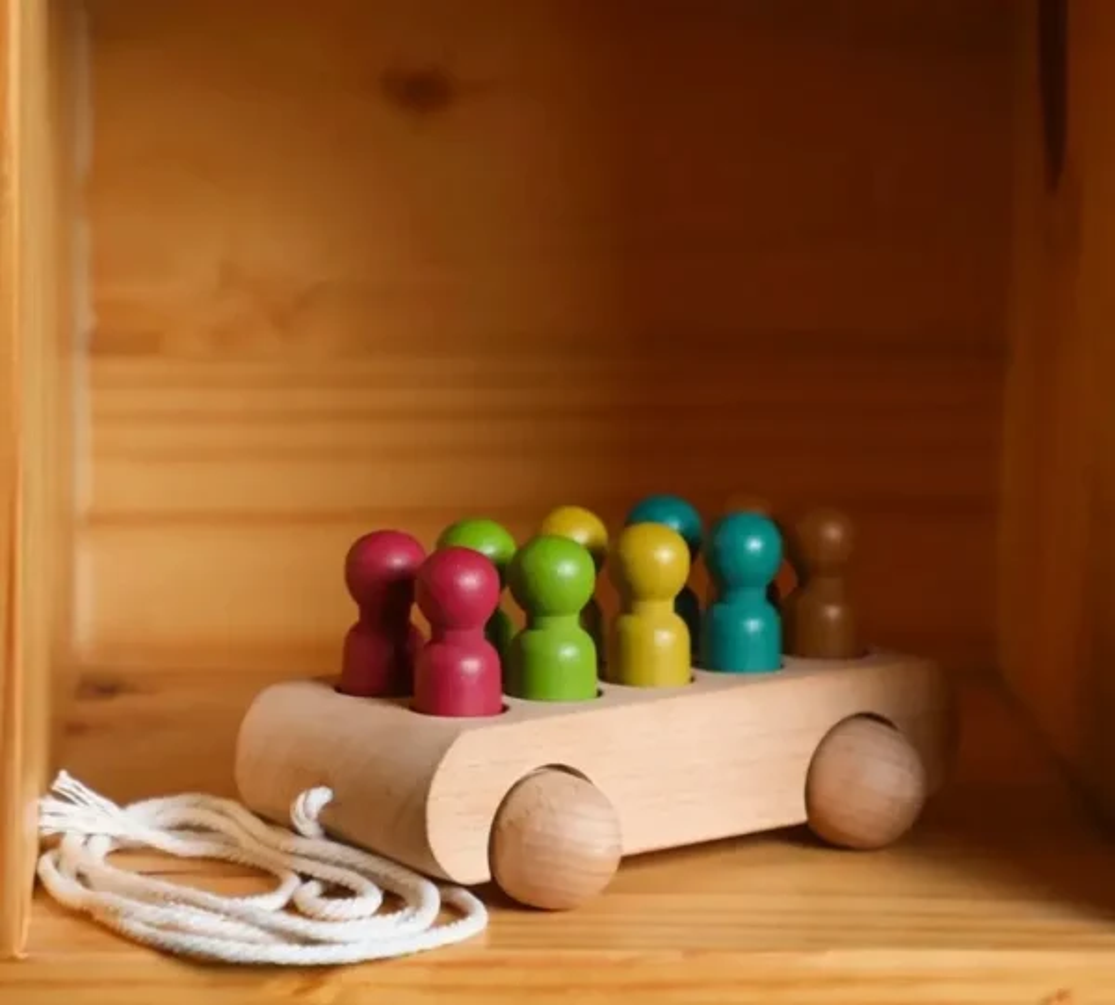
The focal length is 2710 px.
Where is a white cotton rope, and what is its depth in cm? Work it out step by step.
Location: (253, 913)
Edge pixels: (41, 835), (484, 927)
Size in the image = sqrt((484 - 41)**2 + (927 - 835)**2) = 452 px
True size ~ 11.8 cm
Depth = focal length * true size / size in the image = 2710 * 11.8 / 452 = 70.7 cm
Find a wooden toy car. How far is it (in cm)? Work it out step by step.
Location: (610, 770)
Edge pixels: (242, 792), (950, 747)
Size in the image = sqrt((950 - 242)**2 + (792 - 747)**2) = 709 px
True size ~ 19.5 cm
Depth = focal length * true size / size in the image = 2710 * 19.5 / 709 = 74.5 cm
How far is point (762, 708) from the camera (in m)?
0.765
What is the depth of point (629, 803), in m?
0.737
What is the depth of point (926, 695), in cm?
80.6
